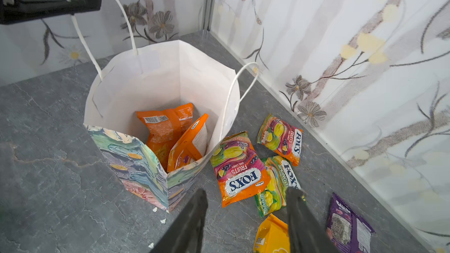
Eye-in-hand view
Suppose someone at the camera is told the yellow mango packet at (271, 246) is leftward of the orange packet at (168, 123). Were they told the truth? no
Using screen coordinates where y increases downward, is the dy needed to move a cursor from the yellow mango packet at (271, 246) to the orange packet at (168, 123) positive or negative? negative
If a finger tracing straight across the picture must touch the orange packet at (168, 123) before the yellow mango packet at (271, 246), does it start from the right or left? left
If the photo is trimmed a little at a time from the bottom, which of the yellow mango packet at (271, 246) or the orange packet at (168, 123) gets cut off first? the yellow mango packet
